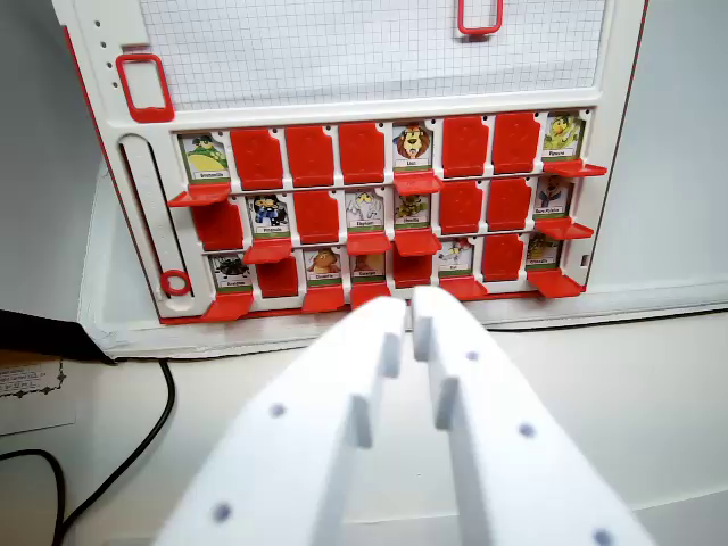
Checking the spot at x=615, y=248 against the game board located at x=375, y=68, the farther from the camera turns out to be the spot at x=615, y=248.
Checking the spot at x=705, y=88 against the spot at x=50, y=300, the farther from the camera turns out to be the spot at x=705, y=88.
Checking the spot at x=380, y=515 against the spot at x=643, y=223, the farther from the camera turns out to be the spot at x=643, y=223.
